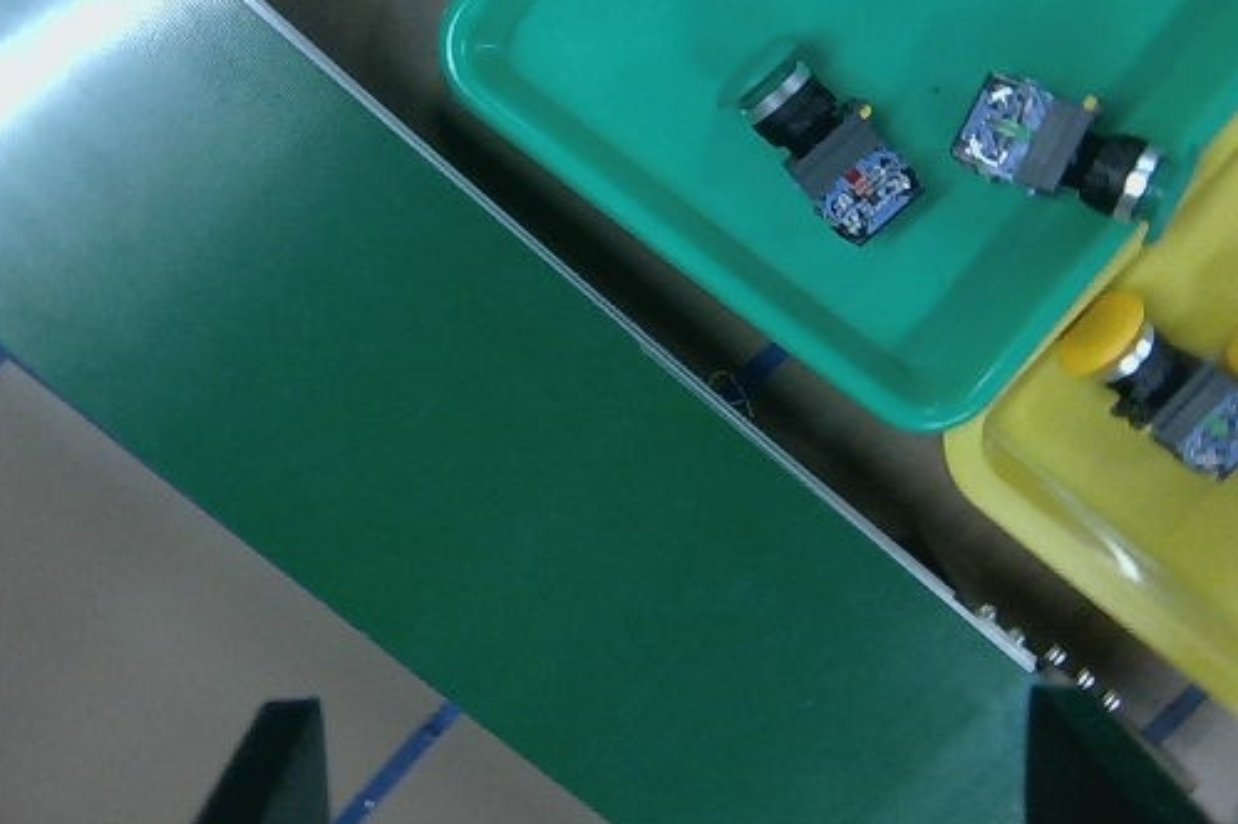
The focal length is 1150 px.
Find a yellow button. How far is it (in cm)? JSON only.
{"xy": [1105, 333], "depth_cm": 43.7}
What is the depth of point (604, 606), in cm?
41.7
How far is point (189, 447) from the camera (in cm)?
41.2
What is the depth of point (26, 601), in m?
0.500
